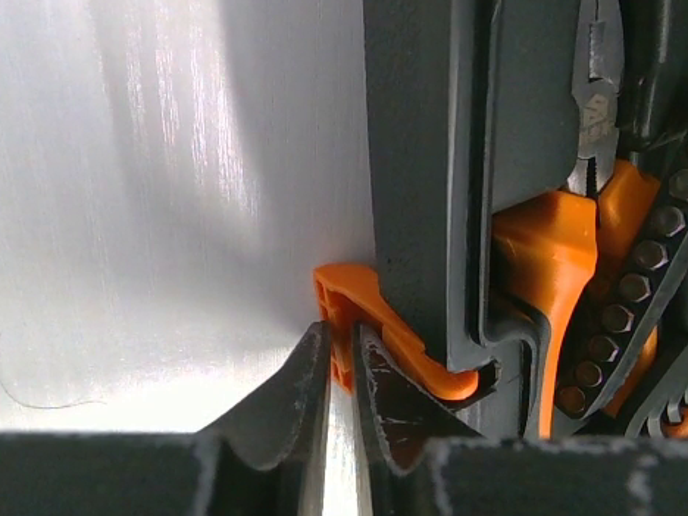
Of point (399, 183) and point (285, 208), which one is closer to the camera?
point (399, 183)

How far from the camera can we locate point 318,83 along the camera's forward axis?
5.08 inches

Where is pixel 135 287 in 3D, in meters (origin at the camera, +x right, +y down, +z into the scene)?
(-0.048, 0.007, 0.133)

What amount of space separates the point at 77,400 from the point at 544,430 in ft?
0.376

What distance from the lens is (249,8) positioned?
0.118 m

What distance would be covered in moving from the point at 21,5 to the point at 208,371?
0.090 meters

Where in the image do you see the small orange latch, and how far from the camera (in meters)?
[381, 303], 0.133 meters

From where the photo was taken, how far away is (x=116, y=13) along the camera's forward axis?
0.109 metres

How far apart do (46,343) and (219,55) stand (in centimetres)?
7.5

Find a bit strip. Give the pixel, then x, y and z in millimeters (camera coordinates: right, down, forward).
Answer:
[669, 244], at (77, -3, 134)

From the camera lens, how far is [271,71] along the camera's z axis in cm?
12.4

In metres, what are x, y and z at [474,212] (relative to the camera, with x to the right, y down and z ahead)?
(0.025, -0.009, 0.111)

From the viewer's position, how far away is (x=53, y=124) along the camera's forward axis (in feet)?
0.371

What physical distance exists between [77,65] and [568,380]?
136 millimetres

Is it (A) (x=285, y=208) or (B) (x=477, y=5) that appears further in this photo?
(A) (x=285, y=208)

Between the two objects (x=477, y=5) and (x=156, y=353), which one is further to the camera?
(x=156, y=353)

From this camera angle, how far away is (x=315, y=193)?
140mm

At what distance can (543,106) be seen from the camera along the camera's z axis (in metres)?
0.113

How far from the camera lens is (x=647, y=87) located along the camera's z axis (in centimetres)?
12.7
